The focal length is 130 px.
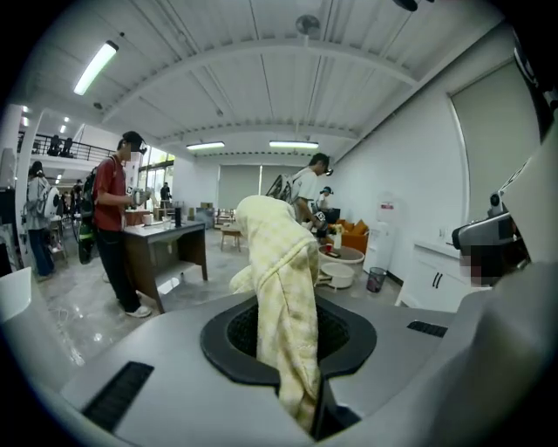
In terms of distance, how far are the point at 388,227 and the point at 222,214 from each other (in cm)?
455.9

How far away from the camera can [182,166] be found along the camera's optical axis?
3854mm

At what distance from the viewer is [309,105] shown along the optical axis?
1.87 m

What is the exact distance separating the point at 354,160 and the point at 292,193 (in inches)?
118.27

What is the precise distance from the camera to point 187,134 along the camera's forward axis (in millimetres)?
2597

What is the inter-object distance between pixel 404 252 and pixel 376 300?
32.80 inches

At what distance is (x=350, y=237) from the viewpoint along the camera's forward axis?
2354 millimetres

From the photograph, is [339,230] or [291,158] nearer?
[339,230]

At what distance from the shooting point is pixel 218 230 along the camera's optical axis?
162.59 inches

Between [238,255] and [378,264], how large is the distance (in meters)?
2.38

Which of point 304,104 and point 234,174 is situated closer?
point 304,104

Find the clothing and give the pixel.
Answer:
(280, 262)

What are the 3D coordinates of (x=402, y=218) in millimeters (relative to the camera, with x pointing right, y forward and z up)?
(1775, 1558, 64)

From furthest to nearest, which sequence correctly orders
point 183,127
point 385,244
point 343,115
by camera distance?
1. point 183,127
2. point 343,115
3. point 385,244

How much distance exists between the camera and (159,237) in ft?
2.54

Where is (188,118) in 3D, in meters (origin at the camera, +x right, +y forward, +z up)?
(-2.012, 2.030, 2.254)

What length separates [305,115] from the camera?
7.158 feet

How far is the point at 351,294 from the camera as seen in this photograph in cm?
136.8
